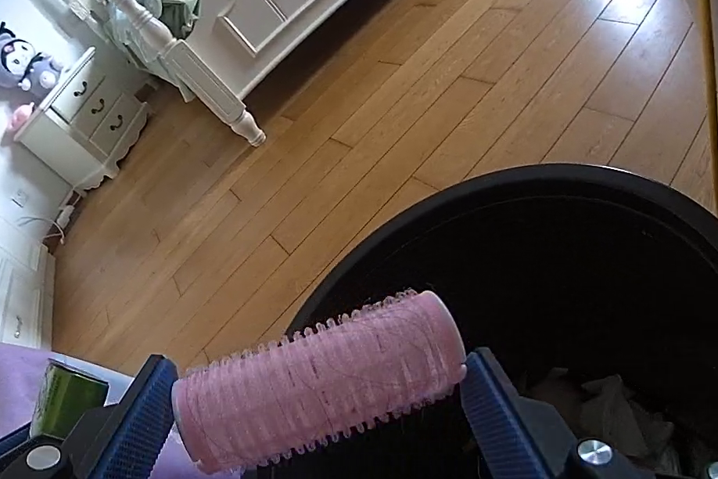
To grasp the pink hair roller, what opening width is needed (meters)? 0.028
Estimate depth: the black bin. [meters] 0.263
